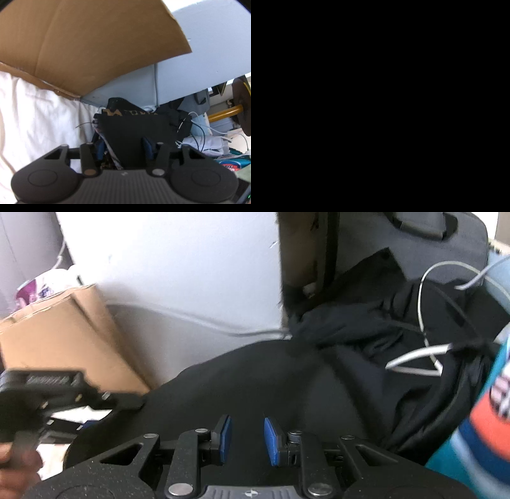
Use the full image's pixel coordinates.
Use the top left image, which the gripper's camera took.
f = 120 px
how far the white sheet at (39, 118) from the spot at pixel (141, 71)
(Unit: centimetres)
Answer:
Looks like 17.4 cm.
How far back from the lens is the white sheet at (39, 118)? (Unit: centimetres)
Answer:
I'd say 12.5 cm.
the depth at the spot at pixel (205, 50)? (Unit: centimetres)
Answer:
13.3 cm from the camera.
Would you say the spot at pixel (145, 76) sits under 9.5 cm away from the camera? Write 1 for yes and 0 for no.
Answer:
0
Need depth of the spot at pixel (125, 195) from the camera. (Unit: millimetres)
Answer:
The depth is 42 mm.
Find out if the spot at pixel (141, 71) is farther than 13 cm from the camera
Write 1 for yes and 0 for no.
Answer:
1
